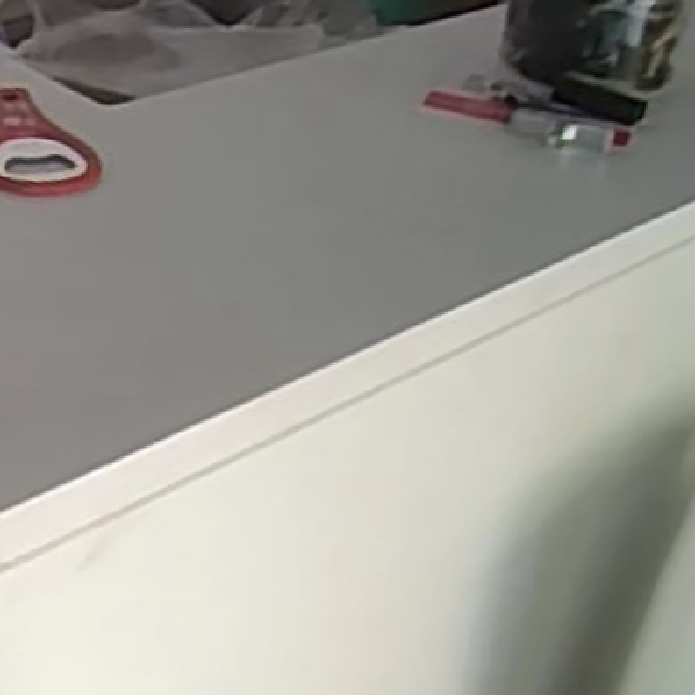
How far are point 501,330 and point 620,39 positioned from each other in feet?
0.73

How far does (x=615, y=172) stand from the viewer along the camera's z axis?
1.904 feet

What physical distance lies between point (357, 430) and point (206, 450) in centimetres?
7.3

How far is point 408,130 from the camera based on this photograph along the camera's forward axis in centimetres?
58.0

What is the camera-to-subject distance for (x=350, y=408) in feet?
1.42

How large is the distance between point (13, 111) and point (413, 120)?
170 millimetres

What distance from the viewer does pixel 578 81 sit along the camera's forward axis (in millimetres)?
643

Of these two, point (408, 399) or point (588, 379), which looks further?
point (588, 379)

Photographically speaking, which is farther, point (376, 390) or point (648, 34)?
point (648, 34)

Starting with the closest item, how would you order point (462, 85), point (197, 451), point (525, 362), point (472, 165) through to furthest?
point (197, 451)
point (525, 362)
point (472, 165)
point (462, 85)

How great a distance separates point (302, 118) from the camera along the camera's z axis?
22.89 inches

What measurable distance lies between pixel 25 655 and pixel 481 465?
21.6cm

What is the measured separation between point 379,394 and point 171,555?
0.09 metres

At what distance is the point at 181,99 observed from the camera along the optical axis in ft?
1.93

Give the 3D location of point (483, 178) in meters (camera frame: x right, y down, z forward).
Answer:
(0.054, -0.068, 0.560)

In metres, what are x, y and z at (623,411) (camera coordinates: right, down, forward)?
(0.118, 0.028, 0.600)

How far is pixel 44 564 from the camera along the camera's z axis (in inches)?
13.90

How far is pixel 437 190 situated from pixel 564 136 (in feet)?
0.23

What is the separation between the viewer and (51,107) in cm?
55.2

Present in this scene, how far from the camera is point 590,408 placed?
1.883 feet

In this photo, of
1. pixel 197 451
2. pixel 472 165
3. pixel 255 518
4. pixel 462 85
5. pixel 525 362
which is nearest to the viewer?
pixel 197 451

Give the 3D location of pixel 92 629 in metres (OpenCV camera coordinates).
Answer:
(-0.074, 0.082, 0.382)

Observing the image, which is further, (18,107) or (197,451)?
(18,107)
